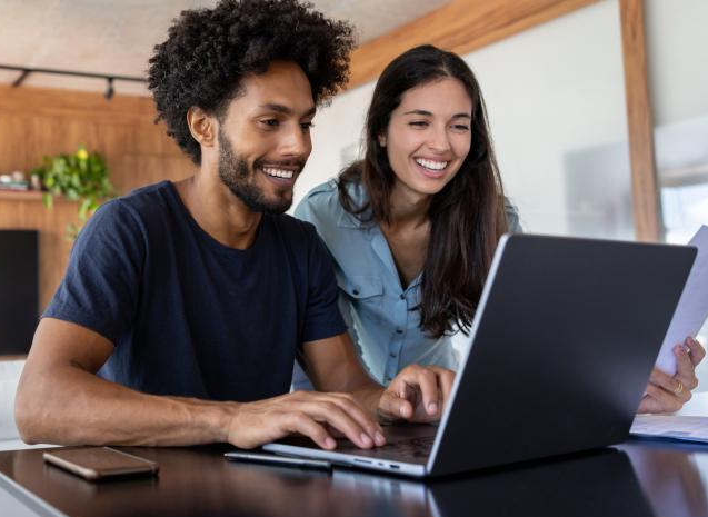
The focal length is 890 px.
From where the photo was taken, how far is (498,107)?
15.9 feet

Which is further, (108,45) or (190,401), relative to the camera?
(108,45)

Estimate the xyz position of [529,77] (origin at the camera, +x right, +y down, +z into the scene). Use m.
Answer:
(0.91, -0.94, 4.62)

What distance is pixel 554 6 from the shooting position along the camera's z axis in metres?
4.45

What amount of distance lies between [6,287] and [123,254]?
19.6 ft

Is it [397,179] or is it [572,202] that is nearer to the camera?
[397,179]

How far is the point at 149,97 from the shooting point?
7545 millimetres

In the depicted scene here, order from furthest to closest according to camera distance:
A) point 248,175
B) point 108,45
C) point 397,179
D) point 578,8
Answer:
point 108,45 → point 578,8 → point 397,179 → point 248,175

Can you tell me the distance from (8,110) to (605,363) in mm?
6980

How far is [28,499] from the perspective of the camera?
2.63 feet

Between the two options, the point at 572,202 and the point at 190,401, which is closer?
the point at 190,401

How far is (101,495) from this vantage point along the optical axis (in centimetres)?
78

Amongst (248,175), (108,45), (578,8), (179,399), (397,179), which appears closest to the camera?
(179,399)

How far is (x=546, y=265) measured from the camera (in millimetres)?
771

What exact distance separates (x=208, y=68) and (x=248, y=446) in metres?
0.83

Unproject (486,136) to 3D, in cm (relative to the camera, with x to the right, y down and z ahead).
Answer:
(32, -29, 213)

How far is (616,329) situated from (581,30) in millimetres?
3714

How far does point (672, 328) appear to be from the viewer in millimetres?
1355

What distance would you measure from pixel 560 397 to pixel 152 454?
18.2 inches

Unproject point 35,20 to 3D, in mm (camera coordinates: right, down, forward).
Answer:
(-1924, -1434, 5360)

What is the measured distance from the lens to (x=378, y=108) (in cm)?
214

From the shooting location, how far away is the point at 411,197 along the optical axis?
2062mm

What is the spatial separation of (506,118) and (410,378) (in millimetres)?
3778
